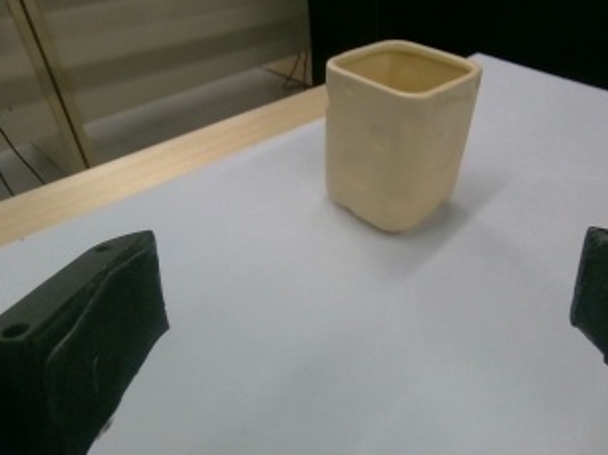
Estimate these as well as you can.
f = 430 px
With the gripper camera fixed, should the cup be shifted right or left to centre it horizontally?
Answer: left
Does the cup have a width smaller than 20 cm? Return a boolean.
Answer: true
